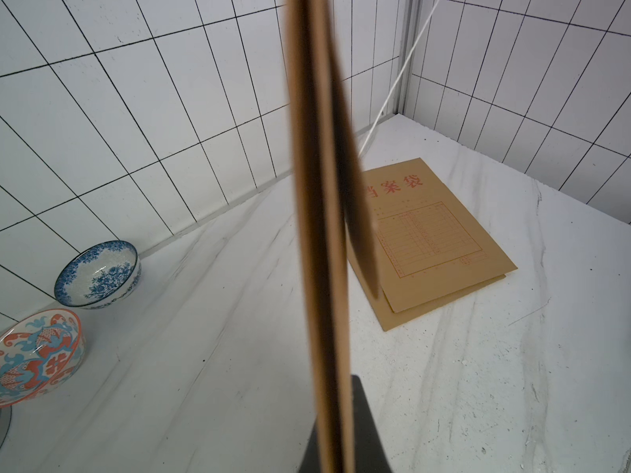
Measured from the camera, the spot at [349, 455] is 5.9 cm away.
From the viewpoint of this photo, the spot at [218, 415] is 35.0 cm away.
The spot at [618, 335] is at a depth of 36.4 cm.
